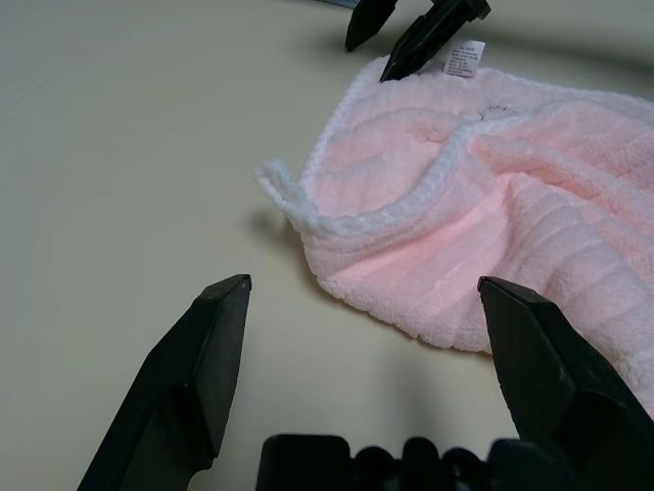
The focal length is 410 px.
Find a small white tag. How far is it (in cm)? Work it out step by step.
Location: (464, 56)
Endpoints: (450, 53), (478, 62)
Span in pixels = √((478 − 450)² + (62 − 53)²) = 29 px
Actual span ≈ 2.3 cm
Distance = focal length × actual span / span in pixels = 410 × 2.3 / 29 = 32.5 cm
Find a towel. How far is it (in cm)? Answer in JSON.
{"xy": [441, 181], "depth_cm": 21.7}
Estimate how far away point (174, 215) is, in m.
0.231
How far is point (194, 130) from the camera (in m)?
0.282
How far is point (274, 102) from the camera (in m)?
0.305
